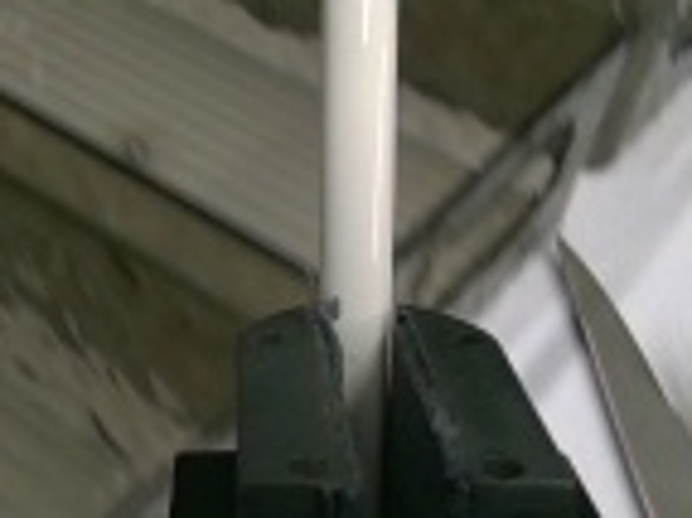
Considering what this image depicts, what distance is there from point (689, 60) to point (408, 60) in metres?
0.114

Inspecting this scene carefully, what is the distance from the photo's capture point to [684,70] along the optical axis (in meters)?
0.417

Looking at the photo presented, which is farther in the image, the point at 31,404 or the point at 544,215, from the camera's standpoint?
the point at 544,215

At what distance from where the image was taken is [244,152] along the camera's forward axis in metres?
0.370

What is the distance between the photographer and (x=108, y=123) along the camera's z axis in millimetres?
377

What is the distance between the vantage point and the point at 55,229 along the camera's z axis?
23.0 cm

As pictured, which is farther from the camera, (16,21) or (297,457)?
(16,21)

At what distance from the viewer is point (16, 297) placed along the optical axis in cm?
25.4

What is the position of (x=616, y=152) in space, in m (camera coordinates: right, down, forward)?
(0.096, -0.038, 0.389)

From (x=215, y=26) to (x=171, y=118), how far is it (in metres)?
0.059

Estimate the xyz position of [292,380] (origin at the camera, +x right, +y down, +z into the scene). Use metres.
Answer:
(-0.005, 0.011, 0.093)

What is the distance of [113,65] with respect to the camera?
0.400 m

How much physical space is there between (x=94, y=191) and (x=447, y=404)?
17.2 centimetres

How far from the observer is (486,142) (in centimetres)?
37.9

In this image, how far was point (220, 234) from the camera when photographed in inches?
8.98

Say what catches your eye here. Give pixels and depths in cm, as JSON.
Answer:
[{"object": "white chopstick", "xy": [360, 41], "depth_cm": 10.8}]

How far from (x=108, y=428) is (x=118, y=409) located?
0.010 metres
